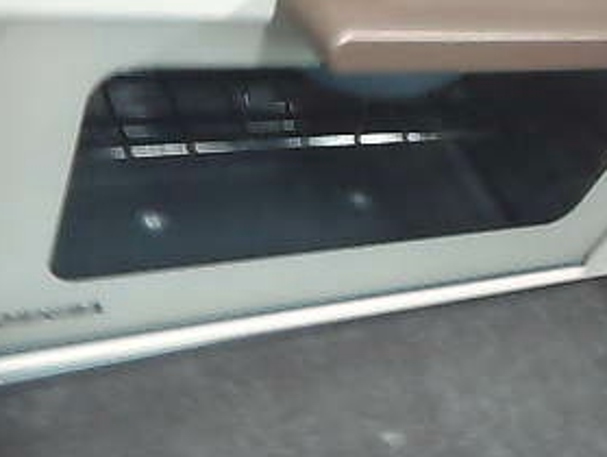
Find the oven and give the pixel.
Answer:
(325, 79)

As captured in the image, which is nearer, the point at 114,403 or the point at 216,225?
the point at 114,403

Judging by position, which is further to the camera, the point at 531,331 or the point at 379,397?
the point at 531,331

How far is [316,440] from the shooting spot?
1.304 ft

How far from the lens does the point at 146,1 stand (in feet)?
0.773

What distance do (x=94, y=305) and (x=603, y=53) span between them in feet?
0.592

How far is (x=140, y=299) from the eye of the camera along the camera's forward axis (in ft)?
1.119

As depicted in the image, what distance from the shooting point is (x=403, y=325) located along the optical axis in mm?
458

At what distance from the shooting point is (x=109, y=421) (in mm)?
371

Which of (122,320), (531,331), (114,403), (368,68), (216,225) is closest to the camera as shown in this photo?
(368,68)

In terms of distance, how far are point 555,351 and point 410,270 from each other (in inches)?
4.58

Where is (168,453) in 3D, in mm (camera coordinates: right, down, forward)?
(-51, 85, 370)

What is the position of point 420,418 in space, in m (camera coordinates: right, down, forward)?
(0.051, 0.083, 0.424)

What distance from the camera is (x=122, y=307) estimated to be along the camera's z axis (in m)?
0.341

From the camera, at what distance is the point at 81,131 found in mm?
271

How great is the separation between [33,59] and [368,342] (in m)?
0.243

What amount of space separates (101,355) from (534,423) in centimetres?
20.4

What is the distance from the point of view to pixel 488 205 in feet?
1.446
